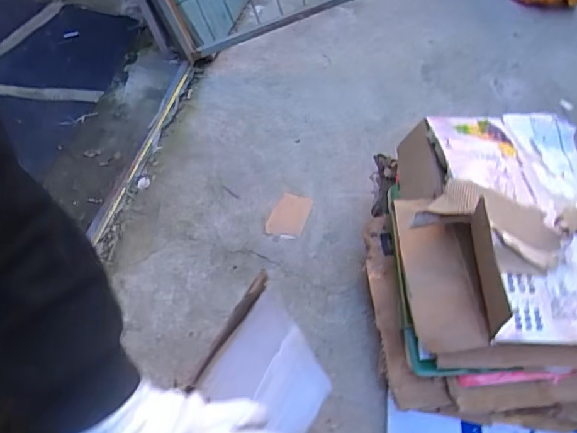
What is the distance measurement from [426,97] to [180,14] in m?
0.803

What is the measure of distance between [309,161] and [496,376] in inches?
29.83

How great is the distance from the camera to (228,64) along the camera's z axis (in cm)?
167.0

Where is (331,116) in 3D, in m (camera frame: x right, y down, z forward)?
(0.132, -0.308, 1.512)

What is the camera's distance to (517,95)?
4.989 feet

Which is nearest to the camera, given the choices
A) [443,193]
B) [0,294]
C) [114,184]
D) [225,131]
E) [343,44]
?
[0,294]

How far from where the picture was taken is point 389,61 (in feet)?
5.383

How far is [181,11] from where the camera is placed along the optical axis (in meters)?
1.492

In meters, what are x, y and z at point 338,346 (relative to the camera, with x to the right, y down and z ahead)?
(0.111, 0.286, 1.083)

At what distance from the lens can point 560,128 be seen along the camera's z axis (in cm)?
102.2

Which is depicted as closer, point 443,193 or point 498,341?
point 498,341

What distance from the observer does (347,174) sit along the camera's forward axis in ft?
4.442

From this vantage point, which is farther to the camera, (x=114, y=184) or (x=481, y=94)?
(x=481, y=94)

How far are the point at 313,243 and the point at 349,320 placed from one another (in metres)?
0.216

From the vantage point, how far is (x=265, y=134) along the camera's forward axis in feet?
4.796

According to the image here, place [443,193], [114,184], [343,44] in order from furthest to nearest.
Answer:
[343,44]
[114,184]
[443,193]

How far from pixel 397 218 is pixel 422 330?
0.753 ft

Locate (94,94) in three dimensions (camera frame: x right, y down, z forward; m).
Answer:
(-0.620, -0.390, 1.575)

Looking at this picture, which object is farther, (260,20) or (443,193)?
(260,20)

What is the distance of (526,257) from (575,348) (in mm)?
155

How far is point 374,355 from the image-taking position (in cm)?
106.1

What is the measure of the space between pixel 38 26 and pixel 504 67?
170.4 centimetres

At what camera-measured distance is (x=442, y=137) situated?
0.998 metres
